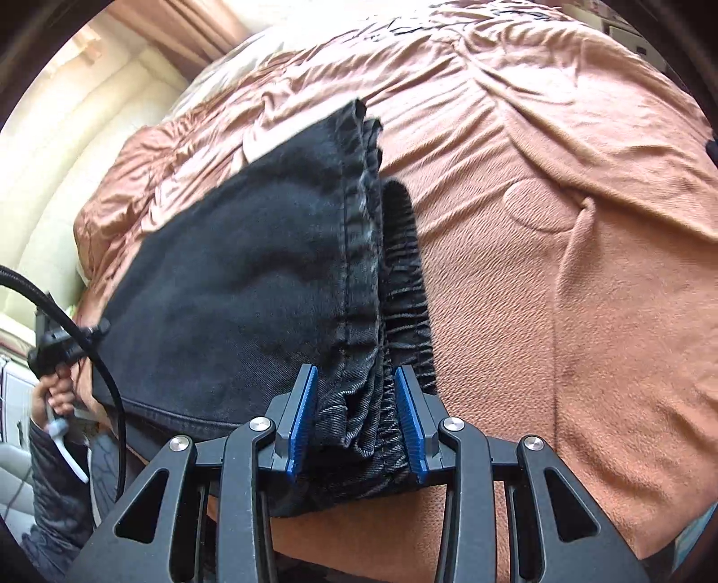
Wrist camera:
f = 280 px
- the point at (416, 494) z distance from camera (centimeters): 13.4
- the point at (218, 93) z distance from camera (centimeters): 73.0
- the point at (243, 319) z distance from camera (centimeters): 19.4
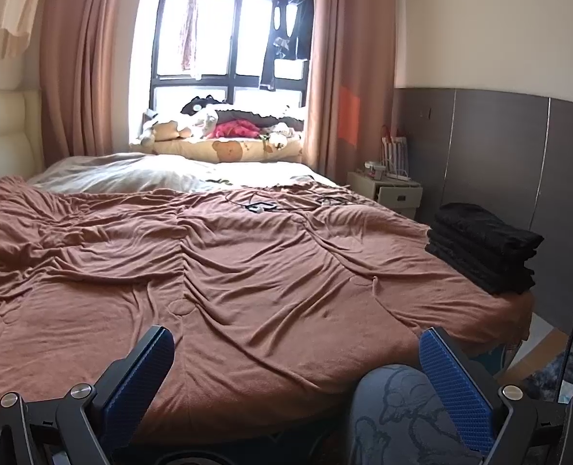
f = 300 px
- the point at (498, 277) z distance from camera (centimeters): 57.2
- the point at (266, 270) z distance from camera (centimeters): 65.7
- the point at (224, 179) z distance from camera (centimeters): 144.0
